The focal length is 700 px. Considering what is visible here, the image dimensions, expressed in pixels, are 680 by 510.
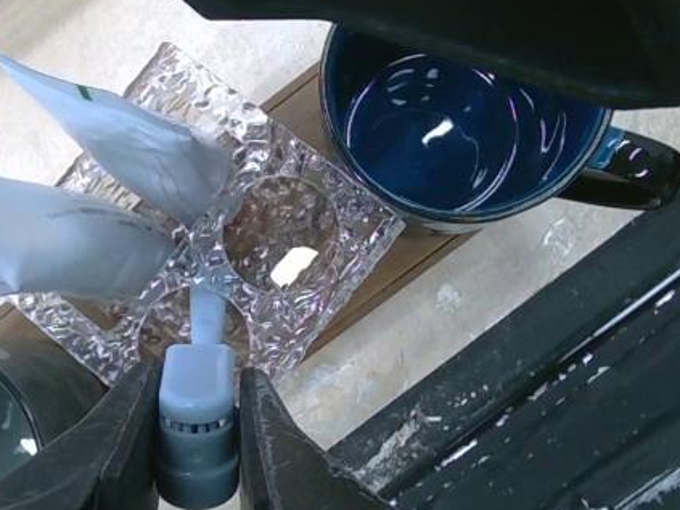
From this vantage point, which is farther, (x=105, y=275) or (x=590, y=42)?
(x=105, y=275)

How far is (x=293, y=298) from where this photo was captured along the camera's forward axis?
0.727 ft

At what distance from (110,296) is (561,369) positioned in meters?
0.215

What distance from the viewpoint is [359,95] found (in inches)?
10.89

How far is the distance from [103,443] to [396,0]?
70mm

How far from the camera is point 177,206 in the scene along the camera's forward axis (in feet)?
0.647

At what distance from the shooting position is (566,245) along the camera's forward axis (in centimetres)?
33.4

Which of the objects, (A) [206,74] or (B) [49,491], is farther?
(A) [206,74]

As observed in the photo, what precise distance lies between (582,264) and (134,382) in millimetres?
257

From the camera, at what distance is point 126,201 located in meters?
0.225

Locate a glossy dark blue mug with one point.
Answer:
(455, 135)

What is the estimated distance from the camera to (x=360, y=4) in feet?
0.298

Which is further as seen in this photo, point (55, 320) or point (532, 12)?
point (55, 320)

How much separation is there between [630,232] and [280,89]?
173mm

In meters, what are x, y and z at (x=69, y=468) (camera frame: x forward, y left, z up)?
(0.084, 0.034, -0.027)

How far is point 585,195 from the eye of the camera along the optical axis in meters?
0.254

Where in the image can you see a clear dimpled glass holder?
(301, 192)

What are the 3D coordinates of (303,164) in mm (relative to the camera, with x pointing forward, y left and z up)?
(221, 13, 28)

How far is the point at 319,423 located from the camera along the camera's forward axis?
0.325 metres
